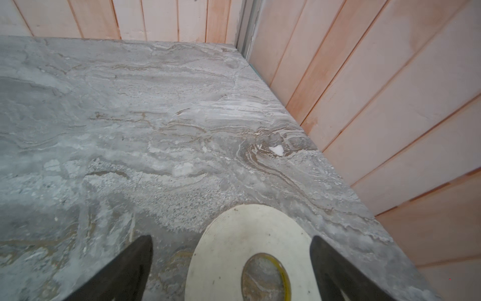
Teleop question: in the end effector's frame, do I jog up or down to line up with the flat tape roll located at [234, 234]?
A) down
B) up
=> A) down
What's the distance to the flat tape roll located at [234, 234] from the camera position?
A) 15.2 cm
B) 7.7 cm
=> A) 15.2 cm
